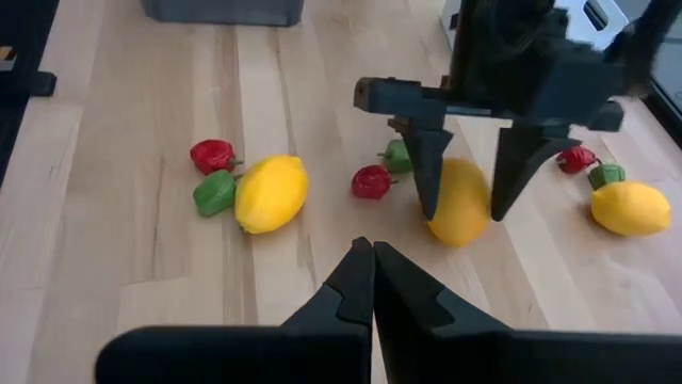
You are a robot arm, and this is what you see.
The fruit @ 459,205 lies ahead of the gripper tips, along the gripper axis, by 16 cm.
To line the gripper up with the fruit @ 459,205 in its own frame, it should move 8 cm right and 5 cm down.
